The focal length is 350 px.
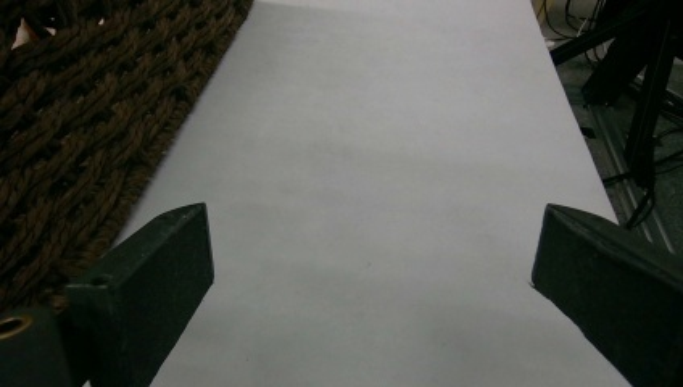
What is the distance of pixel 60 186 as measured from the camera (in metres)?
0.127

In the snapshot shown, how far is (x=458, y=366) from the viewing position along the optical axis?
134 millimetres

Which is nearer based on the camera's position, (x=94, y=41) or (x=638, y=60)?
(x=94, y=41)

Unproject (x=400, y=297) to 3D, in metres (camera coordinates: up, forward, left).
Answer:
(-0.045, 0.150, -0.025)

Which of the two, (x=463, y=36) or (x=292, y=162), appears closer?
(x=292, y=162)

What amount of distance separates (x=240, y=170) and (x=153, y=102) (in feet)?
0.177

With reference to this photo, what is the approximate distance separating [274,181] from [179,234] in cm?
11.0

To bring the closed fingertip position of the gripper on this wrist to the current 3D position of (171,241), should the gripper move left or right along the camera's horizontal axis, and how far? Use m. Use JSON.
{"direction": "left", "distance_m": 0.044}

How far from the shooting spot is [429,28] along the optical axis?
28.4cm

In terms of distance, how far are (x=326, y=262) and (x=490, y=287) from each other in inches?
2.90

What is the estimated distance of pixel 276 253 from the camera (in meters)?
0.160

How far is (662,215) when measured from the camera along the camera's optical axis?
1.044 meters

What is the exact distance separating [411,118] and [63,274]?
18.8 cm

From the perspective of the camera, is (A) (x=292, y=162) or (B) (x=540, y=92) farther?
(B) (x=540, y=92)

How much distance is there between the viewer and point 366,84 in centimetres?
23.7

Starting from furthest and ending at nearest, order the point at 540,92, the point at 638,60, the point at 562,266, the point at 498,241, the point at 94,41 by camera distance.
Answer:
the point at 638,60 → the point at 540,92 → the point at 498,241 → the point at 94,41 → the point at 562,266

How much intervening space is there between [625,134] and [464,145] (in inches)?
55.55

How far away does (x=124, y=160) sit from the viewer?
15.6cm

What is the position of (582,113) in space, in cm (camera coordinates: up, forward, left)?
(29.9, 130.7, -90.8)

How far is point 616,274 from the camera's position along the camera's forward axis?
65mm

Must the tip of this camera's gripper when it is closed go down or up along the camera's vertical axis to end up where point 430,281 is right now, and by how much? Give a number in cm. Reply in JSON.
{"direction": "down", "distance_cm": 3.2}

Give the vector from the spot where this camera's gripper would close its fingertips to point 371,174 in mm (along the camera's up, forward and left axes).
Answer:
(16, 77, -8)

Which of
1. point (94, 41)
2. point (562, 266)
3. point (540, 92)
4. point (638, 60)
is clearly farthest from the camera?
point (638, 60)

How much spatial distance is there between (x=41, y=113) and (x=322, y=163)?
11.9cm

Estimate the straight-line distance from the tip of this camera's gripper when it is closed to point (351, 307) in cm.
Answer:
5.3

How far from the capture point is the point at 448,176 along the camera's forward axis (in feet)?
0.628

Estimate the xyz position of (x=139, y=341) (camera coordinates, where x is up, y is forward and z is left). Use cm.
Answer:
(-2.6, 6.2, 3.6)
